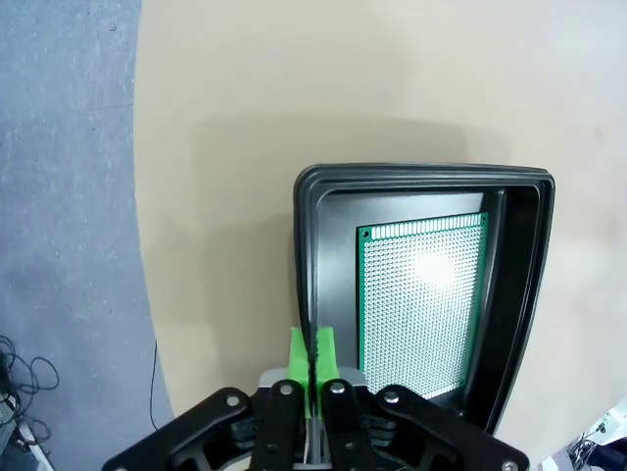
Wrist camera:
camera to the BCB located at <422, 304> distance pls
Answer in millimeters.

167 mm.

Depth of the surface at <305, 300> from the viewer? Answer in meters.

0.125 m.

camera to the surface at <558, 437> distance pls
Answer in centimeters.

32.8 cm.

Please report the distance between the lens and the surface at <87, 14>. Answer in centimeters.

73.0 cm.

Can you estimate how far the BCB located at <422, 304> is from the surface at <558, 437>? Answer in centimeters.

38.3 cm.

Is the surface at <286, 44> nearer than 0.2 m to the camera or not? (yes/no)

Yes.

